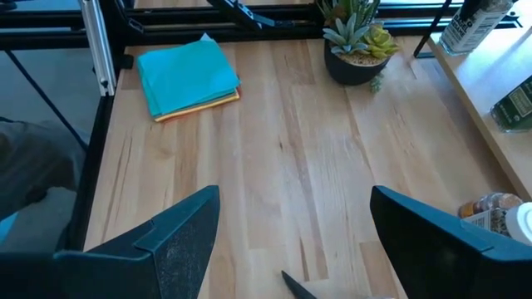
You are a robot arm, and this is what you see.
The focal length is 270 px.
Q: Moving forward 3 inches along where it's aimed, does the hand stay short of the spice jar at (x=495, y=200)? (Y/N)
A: Y
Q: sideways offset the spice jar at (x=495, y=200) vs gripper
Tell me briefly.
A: 9.4 inches right, roughly.
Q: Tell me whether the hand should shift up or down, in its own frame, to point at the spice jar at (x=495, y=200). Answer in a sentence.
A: The gripper should go down.
